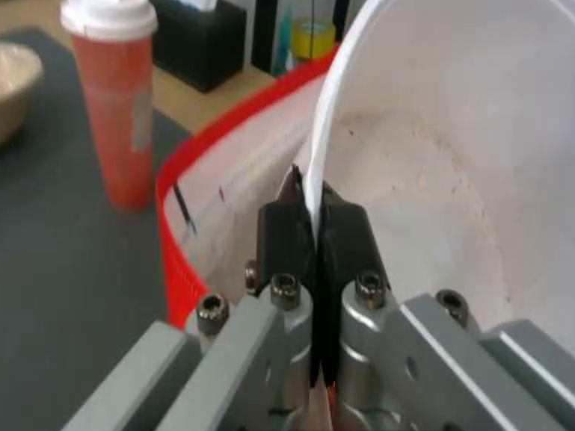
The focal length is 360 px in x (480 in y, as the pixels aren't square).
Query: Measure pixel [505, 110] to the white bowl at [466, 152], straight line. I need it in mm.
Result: My estimate is 26 mm.
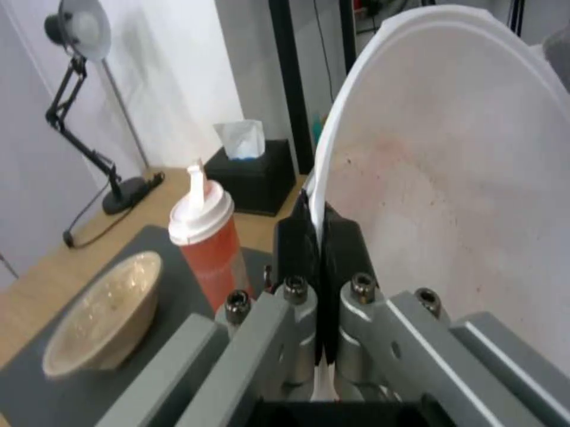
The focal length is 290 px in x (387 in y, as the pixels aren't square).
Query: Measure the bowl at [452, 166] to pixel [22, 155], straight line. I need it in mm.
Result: My estimate is 1475 mm.
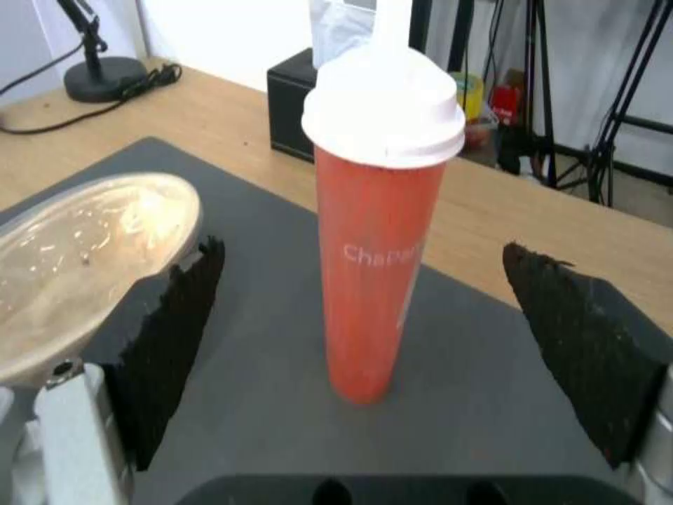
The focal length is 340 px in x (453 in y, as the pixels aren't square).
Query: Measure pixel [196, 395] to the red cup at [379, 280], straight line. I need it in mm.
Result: My estimate is 185 mm.
